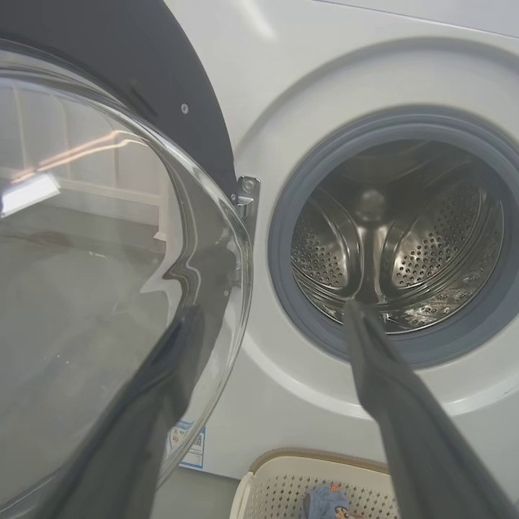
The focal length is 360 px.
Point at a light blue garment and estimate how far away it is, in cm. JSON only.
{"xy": [322, 499], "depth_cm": 49.7}
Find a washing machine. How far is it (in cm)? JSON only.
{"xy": [486, 143], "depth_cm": 35.9}
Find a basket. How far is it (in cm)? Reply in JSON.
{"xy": [287, 473], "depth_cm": 52.9}
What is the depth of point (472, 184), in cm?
39.6
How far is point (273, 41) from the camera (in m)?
0.349
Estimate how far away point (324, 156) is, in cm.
38.6
